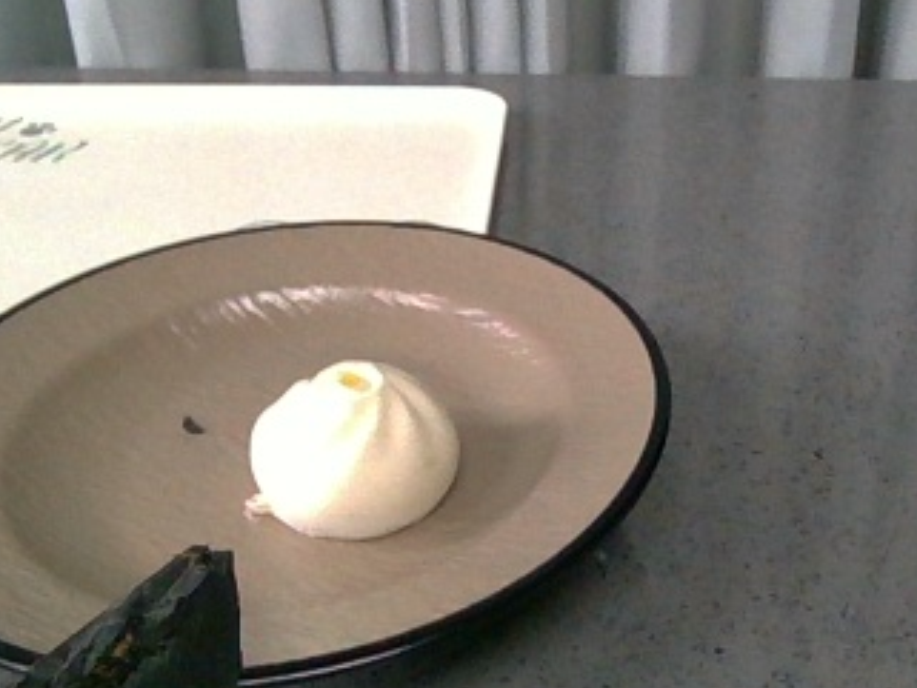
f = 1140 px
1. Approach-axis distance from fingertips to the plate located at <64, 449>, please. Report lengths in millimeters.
About 198 mm
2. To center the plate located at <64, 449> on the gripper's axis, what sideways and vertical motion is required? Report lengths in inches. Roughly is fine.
6 in left and 5 in down
